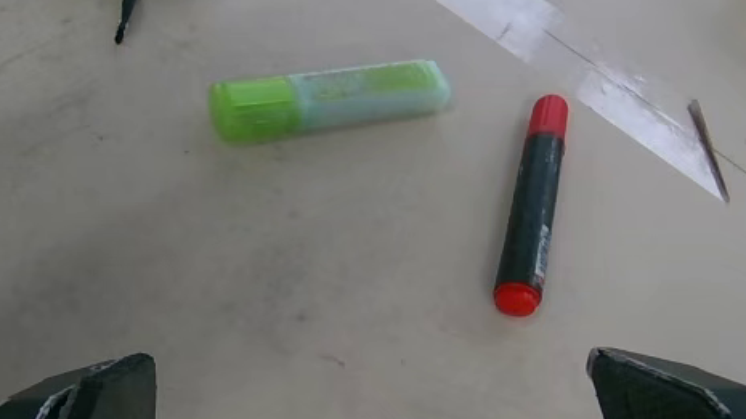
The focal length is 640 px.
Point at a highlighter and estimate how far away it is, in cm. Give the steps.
Pixel: (328, 98)
Endpoints: (326, 71), (333, 129)
Span in the image = sqrt((333 - 326)**2 + (129 - 71)**2) = 58 px
Physical span ~ 2.2 cm
Distance from the camera = focal length * physical span / span in the image = 640 * 2.2 / 58 = 24.3 cm
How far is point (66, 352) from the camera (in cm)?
18.1
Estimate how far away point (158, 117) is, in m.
0.223
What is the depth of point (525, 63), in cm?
28.8
